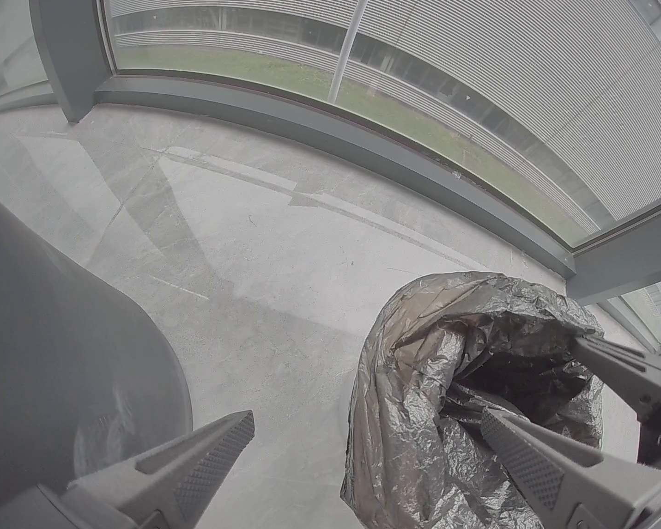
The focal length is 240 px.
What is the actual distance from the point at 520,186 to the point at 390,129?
1.081 feet

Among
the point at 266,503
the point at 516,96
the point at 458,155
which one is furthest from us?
the point at 458,155

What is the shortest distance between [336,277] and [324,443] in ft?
0.767

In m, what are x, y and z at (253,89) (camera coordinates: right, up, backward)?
(-0.163, 0.353, -0.425)

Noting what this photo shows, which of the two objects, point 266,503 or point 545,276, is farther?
point 545,276

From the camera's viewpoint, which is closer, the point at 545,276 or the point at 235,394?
the point at 235,394

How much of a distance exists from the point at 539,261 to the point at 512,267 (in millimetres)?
128

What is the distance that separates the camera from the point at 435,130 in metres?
0.425

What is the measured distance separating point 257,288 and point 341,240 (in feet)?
0.476

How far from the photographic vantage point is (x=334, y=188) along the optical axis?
0.410m

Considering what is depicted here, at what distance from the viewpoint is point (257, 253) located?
1.130 feet

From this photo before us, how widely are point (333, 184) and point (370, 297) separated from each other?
0.207m

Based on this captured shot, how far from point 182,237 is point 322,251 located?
0.210 meters

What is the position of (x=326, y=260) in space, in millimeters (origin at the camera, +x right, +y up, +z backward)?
(-6, 6, -362)

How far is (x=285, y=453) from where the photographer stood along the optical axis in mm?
252

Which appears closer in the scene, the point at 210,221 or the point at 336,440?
the point at 336,440

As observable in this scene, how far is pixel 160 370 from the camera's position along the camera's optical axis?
0.204 metres

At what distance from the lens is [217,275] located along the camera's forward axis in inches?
12.74

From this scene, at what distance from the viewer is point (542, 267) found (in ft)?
1.542

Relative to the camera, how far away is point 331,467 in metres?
0.251

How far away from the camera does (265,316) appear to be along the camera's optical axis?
0.317 meters

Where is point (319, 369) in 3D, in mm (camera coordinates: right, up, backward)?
(-17, -140, -303)

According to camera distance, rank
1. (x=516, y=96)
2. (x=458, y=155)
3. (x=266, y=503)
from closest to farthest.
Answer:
(x=266, y=503) → (x=516, y=96) → (x=458, y=155)
